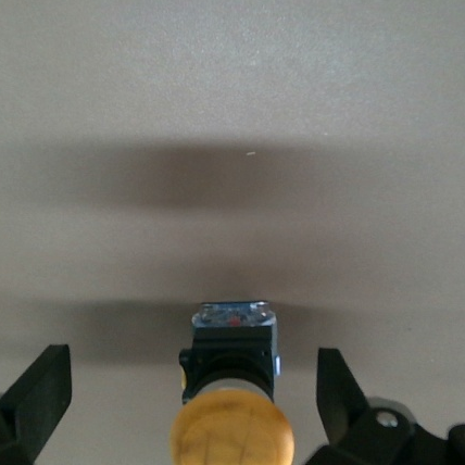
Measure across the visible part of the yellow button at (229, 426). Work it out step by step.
True size ≈ 3.5 cm
Opposite edges: (172, 426), (289, 426)
Size in the image = 289 - 172 = 117 px
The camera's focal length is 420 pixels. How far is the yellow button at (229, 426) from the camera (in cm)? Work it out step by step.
Distance from the camera = focal length * true size / size in the image = 420 * 3.5 / 117 = 12.6 cm
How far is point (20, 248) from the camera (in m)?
0.199
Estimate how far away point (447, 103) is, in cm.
17.9
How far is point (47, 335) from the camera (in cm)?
20.7
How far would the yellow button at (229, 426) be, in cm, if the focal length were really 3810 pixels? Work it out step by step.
Distance from the camera = focal length * true size / size in the image = 3810 * 3.5 / 117 = 114.0 cm
